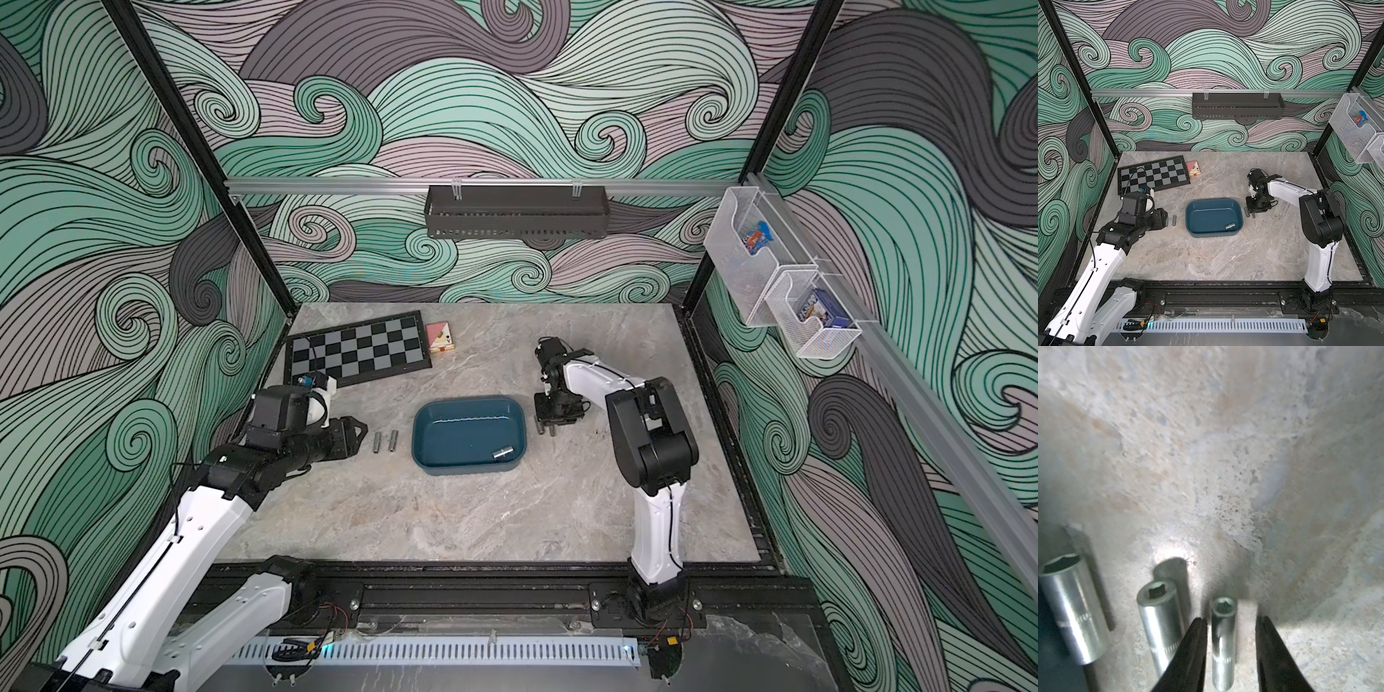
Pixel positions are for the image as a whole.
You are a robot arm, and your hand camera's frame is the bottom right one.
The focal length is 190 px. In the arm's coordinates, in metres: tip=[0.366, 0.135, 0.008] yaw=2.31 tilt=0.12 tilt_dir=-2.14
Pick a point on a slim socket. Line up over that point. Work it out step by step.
Slim socket: pixel (1223, 642)
Going straight down, the gripper lands at: (1227, 628)
Error right in the picture ≈ -0.001 m
Error up in the picture ≈ 0.001 m
Picture right, in the arm's axes = (cos(yaw), sin(yaw)) = (cos(2.31), sin(2.31)) = (-0.674, 0.739)
Picture up, in the arm's axes = (-sin(yaw), cos(yaw)) = (-0.739, -0.674)
Move = error right × picture right + error up × picture up = -0.001 × (-0.674, 0.739) + 0.001 × (-0.739, -0.674) = (0.000, -0.001) m
Target = tip + move = (0.366, 0.135) + (0.000, -0.001) = (0.366, 0.134) m
Length of the move = √(0.000² + (-0.001)²) = 0.001 m
Lined up to begin with (within 0.02 m)? 0.001 < 0.02, so yes
